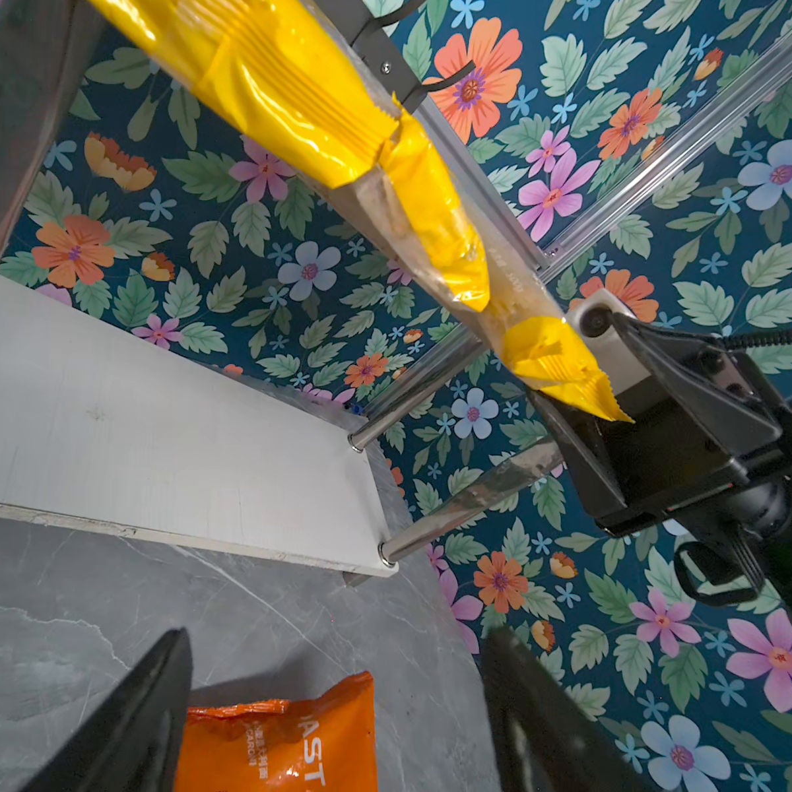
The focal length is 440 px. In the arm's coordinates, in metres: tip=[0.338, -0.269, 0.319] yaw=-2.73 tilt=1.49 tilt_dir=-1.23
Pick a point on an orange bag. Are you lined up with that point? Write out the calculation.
Orange bag: pixel (295, 746)
Spot straight below the gripper: below the image
Error right in the image ≈ 0.174 m
Error up in the image ≈ 0.095 m
Image right, in the arm's axes = (cos(yaw), sin(yaw)) = (cos(-2.73), sin(-2.73)) = (-0.916, -0.400)
Image up, in the arm's axes = (-sin(yaw), cos(yaw)) = (0.400, -0.916)
Move = error right · image right + error up · image up = 0.174 · (-0.916, -0.400) + 0.095 · (0.400, -0.916) = (-0.121, -0.157) m
Goal = tip + move = (0.338, -0.269) + (-0.121, -0.157) = (0.217, -0.426) m
Length of the move = √((-0.121)² + (-0.157)²) = 0.198 m
Lined up (within 0.02 m)? 0.198 ≥ 0.02, so no
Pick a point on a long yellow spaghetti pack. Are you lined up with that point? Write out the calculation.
Long yellow spaghetti pack: pixel (259, 56)
Spot straight below the gripper: below the image
Error right in the image ≈ -0.083 m
Error up in the image ≈ 0.072 m
Image right, in the arm's axes = (cos(yaw), sin(yaw)) = (cos(-2.73), sin(-2.73)) = (-0.916, -0.400)
Image up, in the arm's axes = (-sin(yaw), cos(yaw)) = (0.400, -0.916)
Move = error right · image right + error up · image up = -0.083 · (-0.916, -0.400) + 0.072 · (0.400, -0.916) = (0.105, -0.033) m
Goal = tip + move = (0.338, -0.269) + (0.105, -0.033) = (0.443, -0.302) m
Length of the move = √(0.105² + (-0.033)²) = 0.110 m
Lined up (within 0.02 m)? 0.110 ≥ 0.02, so no
